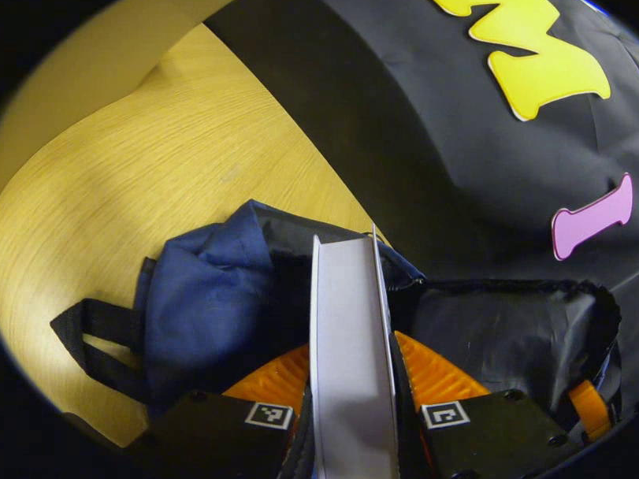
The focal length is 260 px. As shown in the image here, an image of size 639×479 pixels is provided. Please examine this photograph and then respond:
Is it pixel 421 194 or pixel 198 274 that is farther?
pixel 421 194

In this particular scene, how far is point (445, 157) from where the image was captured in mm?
338

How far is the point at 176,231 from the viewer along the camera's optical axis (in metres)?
0.171

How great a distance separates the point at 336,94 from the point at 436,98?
15.1cm

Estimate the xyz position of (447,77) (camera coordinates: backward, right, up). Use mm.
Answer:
(-256, 176, 274)

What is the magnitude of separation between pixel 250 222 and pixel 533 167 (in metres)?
0.434

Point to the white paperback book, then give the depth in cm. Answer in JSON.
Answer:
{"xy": [351, 360], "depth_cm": 10.2}

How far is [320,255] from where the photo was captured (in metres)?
0.145

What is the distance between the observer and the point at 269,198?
27.4 centimetres

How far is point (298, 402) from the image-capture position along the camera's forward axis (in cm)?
7.9

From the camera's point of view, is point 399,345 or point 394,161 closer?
point 399,345

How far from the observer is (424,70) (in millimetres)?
260

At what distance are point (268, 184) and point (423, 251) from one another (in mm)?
382

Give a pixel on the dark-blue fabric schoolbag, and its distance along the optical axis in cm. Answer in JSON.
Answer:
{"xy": [207, 306], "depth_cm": 13.2}

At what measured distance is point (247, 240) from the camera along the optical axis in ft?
0.516

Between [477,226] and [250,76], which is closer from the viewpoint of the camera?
[250,76]

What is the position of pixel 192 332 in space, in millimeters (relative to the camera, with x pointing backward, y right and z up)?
(-120, -74, -59)

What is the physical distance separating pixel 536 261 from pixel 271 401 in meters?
0.596

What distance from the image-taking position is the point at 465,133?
0.985 feet
